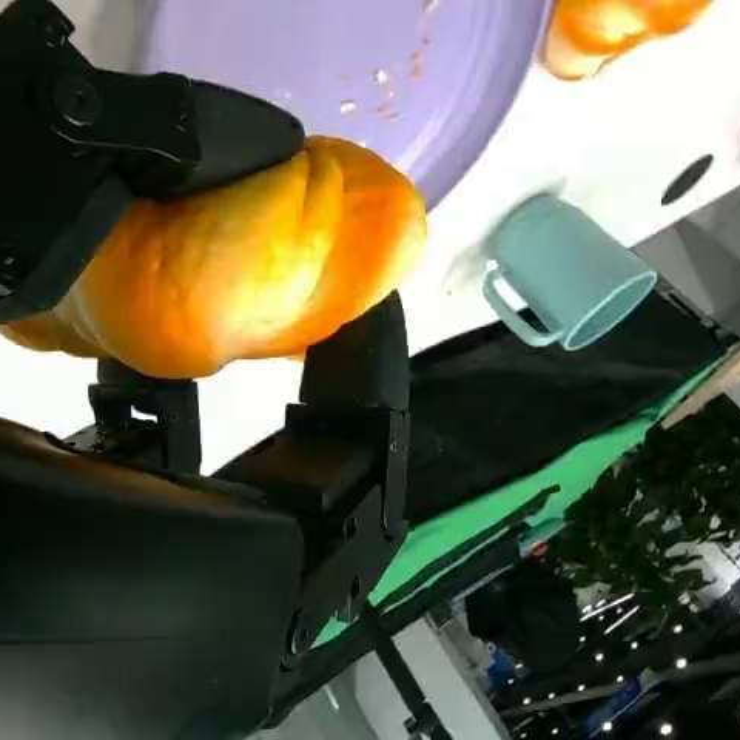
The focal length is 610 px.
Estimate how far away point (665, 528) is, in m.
3.375
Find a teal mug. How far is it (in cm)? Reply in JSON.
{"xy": [568, 269], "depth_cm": 40.6}
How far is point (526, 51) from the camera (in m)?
0.269
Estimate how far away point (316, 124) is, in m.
0.265
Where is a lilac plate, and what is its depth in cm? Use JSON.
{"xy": [406, 77], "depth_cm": 27.0}
